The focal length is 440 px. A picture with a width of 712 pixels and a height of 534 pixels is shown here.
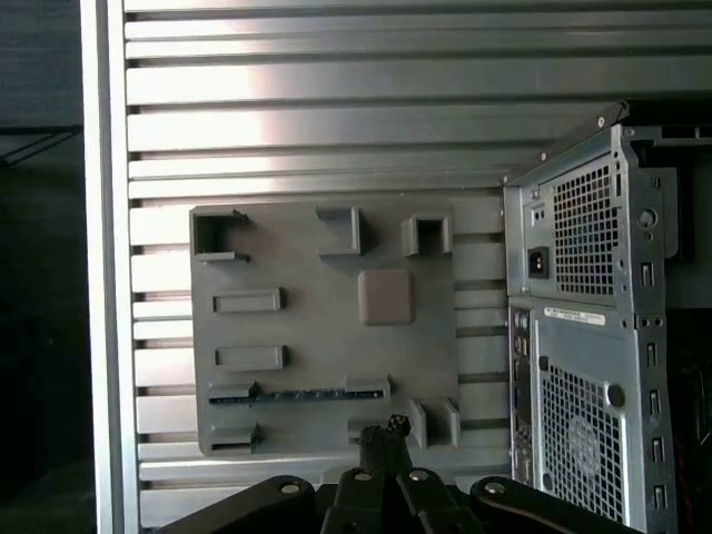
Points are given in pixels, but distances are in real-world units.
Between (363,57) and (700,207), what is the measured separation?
0.895 ft

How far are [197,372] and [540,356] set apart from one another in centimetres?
26.6

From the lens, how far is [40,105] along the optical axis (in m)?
1.20

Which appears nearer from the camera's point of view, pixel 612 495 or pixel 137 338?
pixel 612 495

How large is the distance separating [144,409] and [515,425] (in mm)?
307

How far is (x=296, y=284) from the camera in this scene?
364 millimetres

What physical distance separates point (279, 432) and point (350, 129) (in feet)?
0.85

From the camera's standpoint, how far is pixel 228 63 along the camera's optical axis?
1.222ft

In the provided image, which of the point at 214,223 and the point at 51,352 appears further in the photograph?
the point at 51,352

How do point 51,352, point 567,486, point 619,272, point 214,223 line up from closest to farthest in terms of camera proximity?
point 619,272
point 567,486
point 214,223
point 51,352

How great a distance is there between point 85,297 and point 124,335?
96.5 centimetres

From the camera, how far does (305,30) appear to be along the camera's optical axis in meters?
0.37

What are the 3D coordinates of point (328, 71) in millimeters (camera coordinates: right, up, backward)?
(-22, 171, -373)

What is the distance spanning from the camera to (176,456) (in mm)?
368

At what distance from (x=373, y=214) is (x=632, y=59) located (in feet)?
0.87

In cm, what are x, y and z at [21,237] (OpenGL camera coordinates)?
(-90.1, 9.6, -118.1)

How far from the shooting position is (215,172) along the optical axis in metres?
0.37

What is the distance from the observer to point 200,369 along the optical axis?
0.36 metres

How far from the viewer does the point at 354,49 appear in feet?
1.23

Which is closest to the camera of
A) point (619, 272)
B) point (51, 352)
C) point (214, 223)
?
point (619, 272)

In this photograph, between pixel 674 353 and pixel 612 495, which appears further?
pixel 674 353

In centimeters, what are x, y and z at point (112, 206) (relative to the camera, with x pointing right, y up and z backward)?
(-20.6, 5.7, -37.3)

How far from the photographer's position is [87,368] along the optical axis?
1171 millimetres
